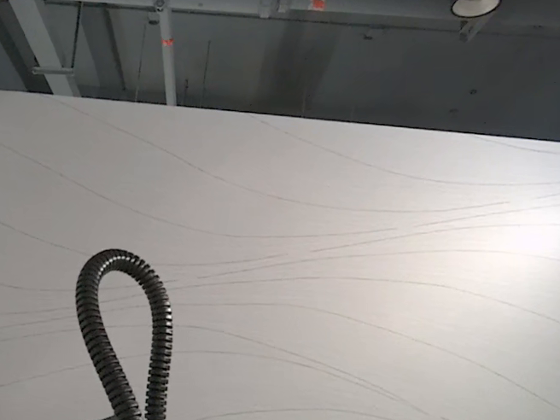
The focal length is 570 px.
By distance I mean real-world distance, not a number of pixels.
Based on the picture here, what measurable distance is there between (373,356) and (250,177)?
0.909 feet

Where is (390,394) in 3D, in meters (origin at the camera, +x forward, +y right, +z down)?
(0.779, 0.133, 0.225)

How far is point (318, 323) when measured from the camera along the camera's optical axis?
0.790 metres

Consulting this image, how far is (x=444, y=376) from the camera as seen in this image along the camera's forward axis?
795 millimetres

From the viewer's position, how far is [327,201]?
83.5 cm

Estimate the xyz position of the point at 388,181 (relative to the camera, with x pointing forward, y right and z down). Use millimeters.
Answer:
(852, 133, -31)

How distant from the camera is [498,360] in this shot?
0.809 m

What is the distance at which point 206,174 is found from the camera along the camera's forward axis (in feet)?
2.703

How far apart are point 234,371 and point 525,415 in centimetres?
35.9

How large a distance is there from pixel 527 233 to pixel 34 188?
0.664 meters

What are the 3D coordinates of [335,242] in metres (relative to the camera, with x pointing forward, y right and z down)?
(0.822, 0.064, 0.045)

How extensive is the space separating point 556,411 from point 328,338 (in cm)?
28.1

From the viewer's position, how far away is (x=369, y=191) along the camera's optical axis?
845 mm

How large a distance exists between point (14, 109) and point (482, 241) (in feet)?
2.198

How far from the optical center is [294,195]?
832 millimetres

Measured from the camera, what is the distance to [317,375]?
773 millimetres

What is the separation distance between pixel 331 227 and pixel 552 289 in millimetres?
279

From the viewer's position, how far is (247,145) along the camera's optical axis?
84.2cm
